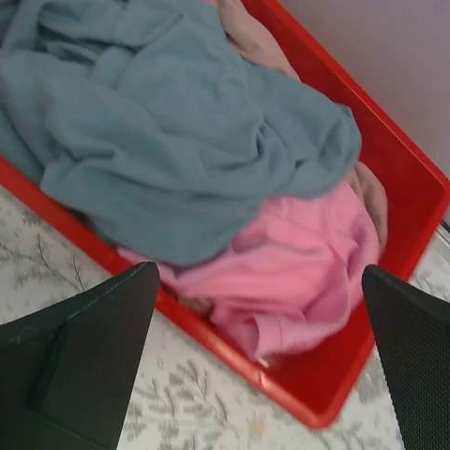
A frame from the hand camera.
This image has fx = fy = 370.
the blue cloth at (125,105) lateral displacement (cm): 9.0 to the left
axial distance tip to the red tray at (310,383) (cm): 2.1
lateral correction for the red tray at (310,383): right
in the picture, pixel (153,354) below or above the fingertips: below
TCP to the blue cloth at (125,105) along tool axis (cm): 13.7
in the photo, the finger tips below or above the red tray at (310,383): above
